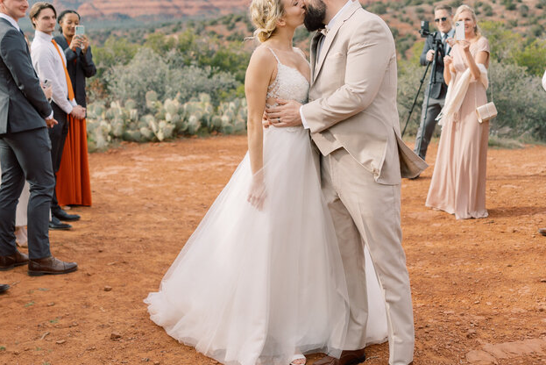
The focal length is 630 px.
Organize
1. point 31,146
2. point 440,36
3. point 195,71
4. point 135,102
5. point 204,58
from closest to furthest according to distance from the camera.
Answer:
point 31,146, point 440,36, point 135,102, point 195,71, point 204,58

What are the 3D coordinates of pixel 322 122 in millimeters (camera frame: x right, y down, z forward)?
(252, -309, 3216)

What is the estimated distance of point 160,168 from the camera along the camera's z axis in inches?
394

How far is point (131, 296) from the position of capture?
4.91 metres

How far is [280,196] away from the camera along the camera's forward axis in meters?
3.56

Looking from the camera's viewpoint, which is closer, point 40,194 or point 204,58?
point 40,194

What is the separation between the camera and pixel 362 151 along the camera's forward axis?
3.22m

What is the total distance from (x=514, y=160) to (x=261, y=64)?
791cm

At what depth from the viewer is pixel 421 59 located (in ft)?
27.7

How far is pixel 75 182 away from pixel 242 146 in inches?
187

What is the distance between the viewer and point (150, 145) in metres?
12.1

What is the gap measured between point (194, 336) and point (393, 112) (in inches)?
70.0

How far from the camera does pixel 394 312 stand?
3293 millimetres

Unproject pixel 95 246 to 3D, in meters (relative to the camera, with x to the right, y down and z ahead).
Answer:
(-1.68, 0.59, 6.22)

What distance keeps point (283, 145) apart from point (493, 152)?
842cm

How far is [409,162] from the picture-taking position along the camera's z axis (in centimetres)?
348

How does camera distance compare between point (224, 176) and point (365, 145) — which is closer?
point (365, 145)

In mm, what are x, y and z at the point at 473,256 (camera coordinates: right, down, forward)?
(1774, 646, 5614)

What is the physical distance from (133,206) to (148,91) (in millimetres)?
6460

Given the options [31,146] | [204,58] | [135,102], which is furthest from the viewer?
[204,58]

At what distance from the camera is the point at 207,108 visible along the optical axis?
43.7 ft

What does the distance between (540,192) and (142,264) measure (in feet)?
16.4

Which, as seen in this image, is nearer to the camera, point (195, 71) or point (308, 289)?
point (308, 289)
